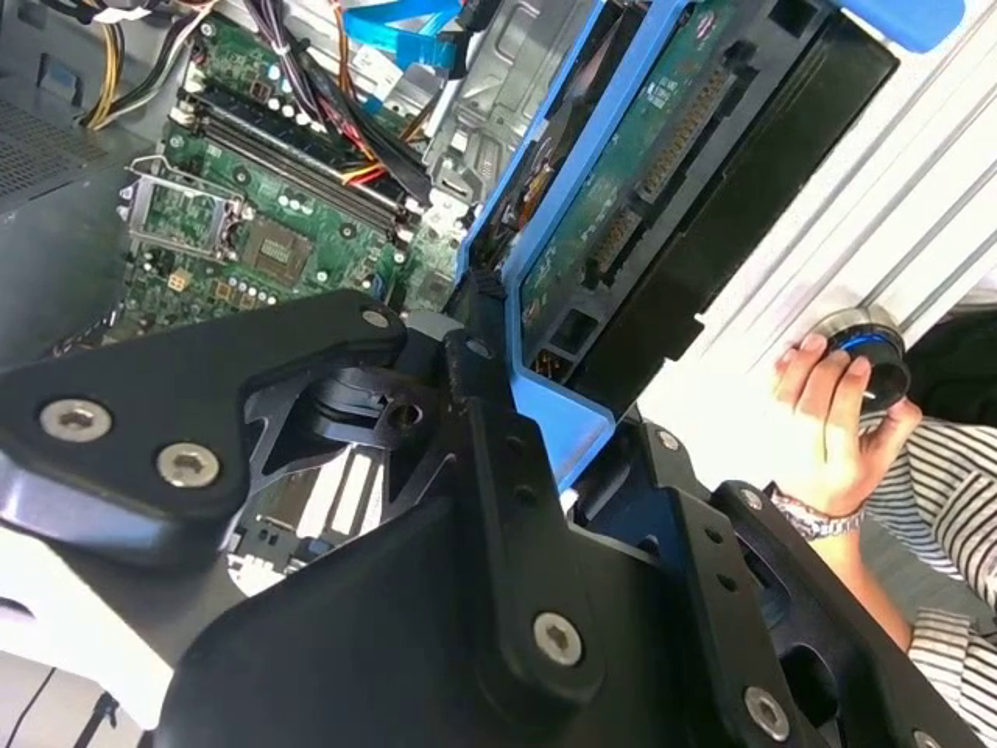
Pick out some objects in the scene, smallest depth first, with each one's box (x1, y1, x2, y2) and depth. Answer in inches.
green motherboard: [520, 0, 737, 333], 4.5 in
blue ribbon cable: [343, 0, 461, 70], 8.3 in
green motherboard: [106, 17, 463, 341], 16.2 in
silver wristwatch: [771, 489, 865, 541], 19.8 in

